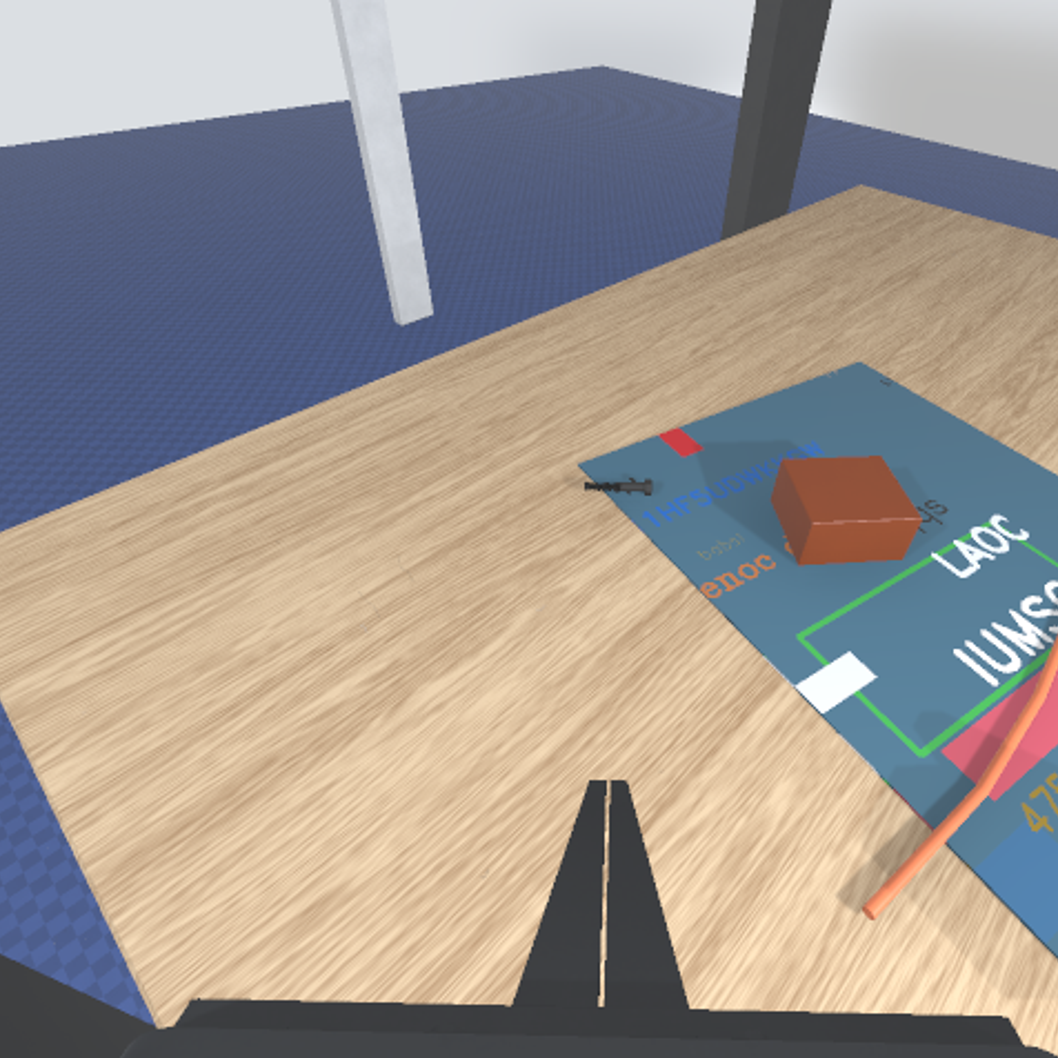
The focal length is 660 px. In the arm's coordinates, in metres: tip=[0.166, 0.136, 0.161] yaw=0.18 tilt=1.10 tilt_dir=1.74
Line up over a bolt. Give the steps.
Bolt: at (621, 485)
Spot straight below the gripper: (594, 973)
Offset right in the image ≈ 0.006 m
Offset up in the image ≈ 0.254 m
Image right, in the arm's axes = (cos(yaw), sin(yaw)) = (cos(0.18), sin(0.18)) = (0.984, 0.179)
Image up, in the arm's axes = (-sin(yaw), cos(yaw)) = (-0.179, 0.984)
Move = offset right × image right + offset up × image up = 0.006 × (0.984, 0.179) + 0.254 × (-0.179, 0.984) = (-0.040, 0.251) m
New position = tip + move = (0.166, 0.136) + (-0.040, 0.251) = (0.126, 0.387) m
Length of the move = √((-0.040)² + 0.251²) = 0.254 m
Already lined up (within 0.02 m)? 0.254 ≥ 0.02, so no
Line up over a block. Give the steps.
Block: at (843, 510)
Spot straight below the gripper: (594, 973)
Offset right in the image ≈ 0.126 m
Offset up in the image ≈ 0.210 m
Image right, in the arm's axes = (cos(yaw), sin(yaw)) = (cos(0.18), sin(0.18)) = (0.984, 0.179)
Image up, in the arm's axes = (-sin(yaw), cos(yaw)) = (-0.179, 0.984)
Move = offset right × image right + offset up × image up = 0.126 × (0.984, 0.179) + 0.210 × (-0.179, 0.984) = (0.086, 0.229) m
New position = tip + move = (0.166, 0.136) + (0.086, 0.229) = (0.252, 0.365) m
Length of the move = √(0.086² + 0.229²) = 0.245 m
Already lined up (within 0.02 m)? 0.245 ≥ 0.02, so no
